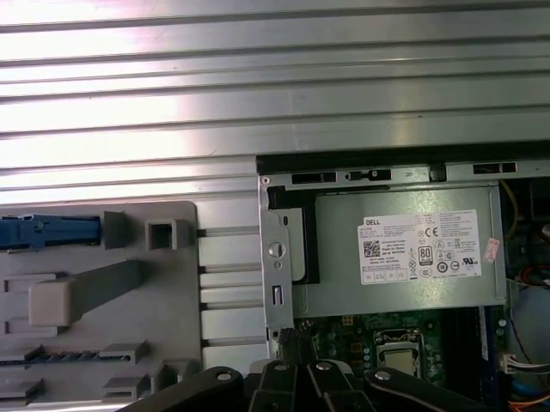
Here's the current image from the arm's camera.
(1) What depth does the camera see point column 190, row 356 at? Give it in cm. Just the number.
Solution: 35.9
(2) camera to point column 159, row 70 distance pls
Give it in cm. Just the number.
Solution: 37.3
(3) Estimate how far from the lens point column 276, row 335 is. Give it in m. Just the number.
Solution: 0.198
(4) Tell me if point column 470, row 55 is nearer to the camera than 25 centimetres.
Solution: No
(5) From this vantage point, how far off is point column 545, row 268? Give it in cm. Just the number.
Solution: 30.3
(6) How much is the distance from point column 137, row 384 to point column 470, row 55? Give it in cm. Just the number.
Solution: 50.1
